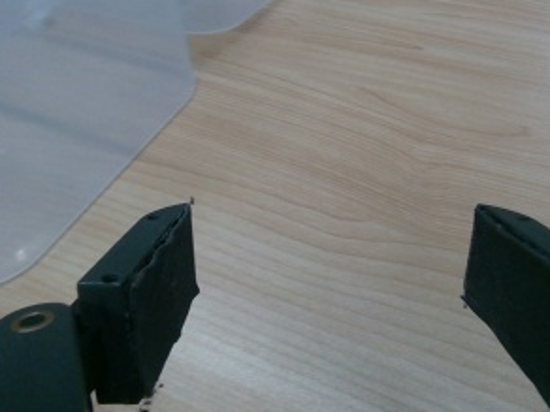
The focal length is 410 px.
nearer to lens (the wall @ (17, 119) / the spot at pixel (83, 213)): the spot at pixel (83, 213)
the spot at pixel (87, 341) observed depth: 69 millimeters
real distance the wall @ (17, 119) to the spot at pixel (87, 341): 235 millimeters
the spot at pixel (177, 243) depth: 89 millimeters
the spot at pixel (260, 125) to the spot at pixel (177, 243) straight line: 157 millimeters
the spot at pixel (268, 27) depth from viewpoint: 300 millimeters
